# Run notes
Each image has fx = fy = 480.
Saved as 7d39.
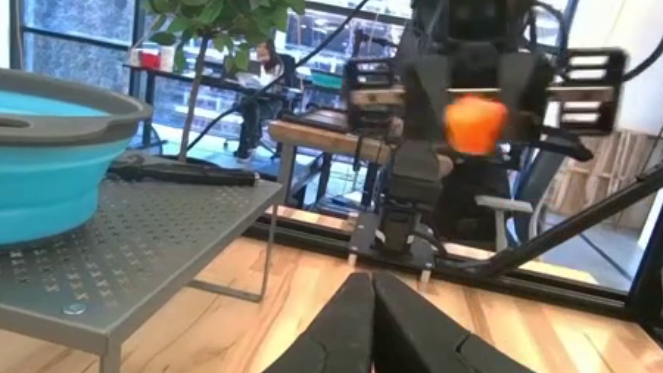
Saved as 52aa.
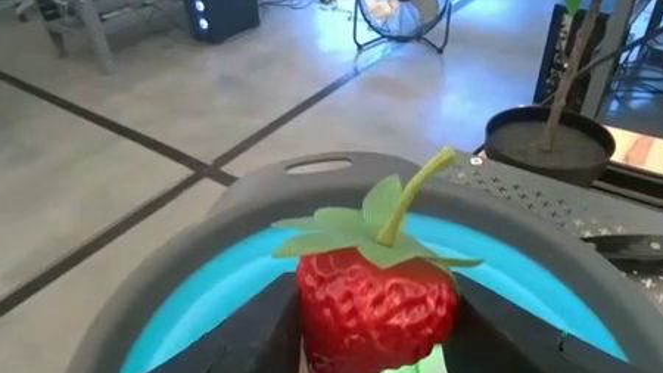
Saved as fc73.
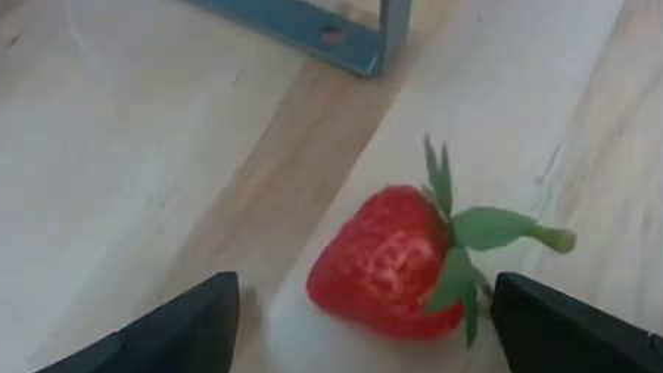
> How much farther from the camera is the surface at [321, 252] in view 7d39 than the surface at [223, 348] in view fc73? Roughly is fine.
0.61 m
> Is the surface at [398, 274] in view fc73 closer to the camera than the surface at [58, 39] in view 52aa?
Yes
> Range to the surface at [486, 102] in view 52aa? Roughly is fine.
2.43 m
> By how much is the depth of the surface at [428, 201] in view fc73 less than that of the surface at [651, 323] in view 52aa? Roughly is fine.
0.06 m
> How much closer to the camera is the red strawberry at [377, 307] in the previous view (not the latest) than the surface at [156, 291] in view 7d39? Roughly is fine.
0.16 m
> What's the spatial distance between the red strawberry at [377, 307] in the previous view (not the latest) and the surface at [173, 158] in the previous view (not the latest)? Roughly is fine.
2.26 m
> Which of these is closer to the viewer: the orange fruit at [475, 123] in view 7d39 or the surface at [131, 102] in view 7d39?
The orange fruit at [475, 123] in view 7d39
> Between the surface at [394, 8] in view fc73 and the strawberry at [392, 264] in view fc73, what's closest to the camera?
The strawberry at [392, 264] in view fc73
